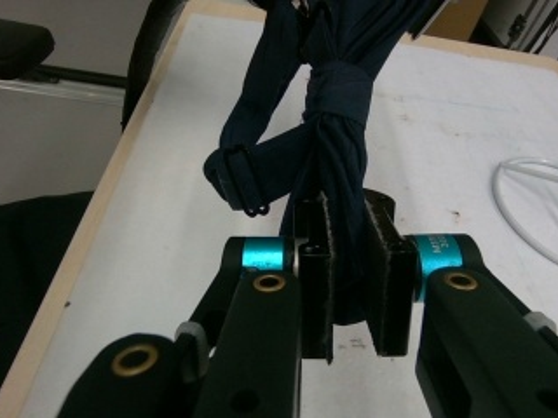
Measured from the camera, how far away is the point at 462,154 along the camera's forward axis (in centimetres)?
35.0

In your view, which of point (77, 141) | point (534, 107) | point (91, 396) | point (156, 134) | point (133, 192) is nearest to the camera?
point (91, 396)

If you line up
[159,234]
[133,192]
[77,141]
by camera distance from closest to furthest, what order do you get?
[159,234]
[133,192]
[77,141]

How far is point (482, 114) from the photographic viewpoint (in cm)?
40.6

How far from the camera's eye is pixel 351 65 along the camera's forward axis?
10.3 cm

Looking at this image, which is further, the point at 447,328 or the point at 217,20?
the point at 217,20

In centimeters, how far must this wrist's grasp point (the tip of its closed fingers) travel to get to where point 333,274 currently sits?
3.2

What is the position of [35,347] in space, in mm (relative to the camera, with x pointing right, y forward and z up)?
(-122, 197, -70)

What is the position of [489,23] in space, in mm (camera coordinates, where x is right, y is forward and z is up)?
(1258, 2178, 1113)

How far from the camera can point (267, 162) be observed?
0.391 ft

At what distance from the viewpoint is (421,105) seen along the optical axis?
39.9 cm

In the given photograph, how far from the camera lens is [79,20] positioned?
1746 millimetres

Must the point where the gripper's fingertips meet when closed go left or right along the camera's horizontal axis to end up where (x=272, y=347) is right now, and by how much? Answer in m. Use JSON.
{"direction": "left", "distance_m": 0.017}

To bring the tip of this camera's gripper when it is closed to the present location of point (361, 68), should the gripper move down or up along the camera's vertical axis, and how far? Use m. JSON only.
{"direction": "up", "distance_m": 0.046}

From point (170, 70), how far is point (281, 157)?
31.4 cm

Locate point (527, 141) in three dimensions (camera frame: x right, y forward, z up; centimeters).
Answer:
(26.1, 38.1, 7.1)

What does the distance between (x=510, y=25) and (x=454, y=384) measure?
8.200 feet

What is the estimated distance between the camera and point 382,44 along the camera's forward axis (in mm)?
104

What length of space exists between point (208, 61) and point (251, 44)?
0.228ft

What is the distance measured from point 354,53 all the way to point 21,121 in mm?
1446

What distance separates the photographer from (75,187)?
3.566 ft

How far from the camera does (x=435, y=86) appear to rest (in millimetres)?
433

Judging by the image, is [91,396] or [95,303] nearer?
[91,396]

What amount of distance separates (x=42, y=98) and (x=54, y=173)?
0.397 meters

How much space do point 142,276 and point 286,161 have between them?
0.492 ft

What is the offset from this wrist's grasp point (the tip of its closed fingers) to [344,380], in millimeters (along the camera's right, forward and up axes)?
(19, 89, -86)

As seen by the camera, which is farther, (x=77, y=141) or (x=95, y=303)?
(x=77, y=141)
